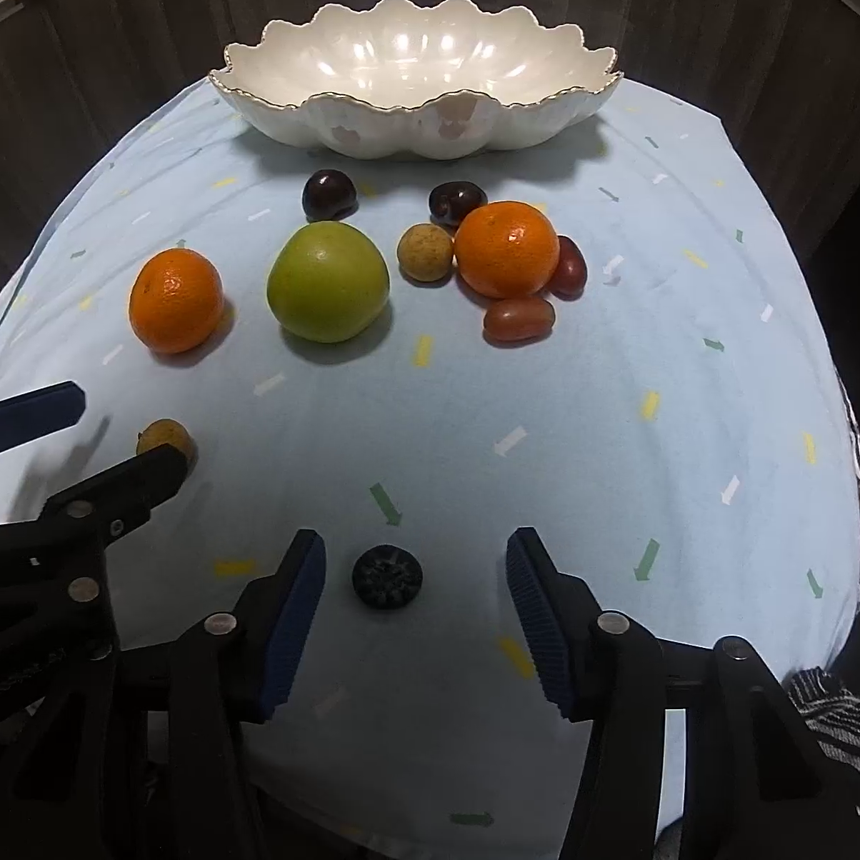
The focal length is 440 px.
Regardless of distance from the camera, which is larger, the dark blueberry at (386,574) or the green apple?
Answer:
the green apple
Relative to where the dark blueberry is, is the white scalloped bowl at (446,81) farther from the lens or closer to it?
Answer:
farther
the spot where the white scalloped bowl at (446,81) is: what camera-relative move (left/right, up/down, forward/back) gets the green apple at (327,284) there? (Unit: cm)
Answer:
right by 5.7 cm / up by 23.9 cm / forward by 14.0 cm
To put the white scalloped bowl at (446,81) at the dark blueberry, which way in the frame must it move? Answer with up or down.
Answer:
down
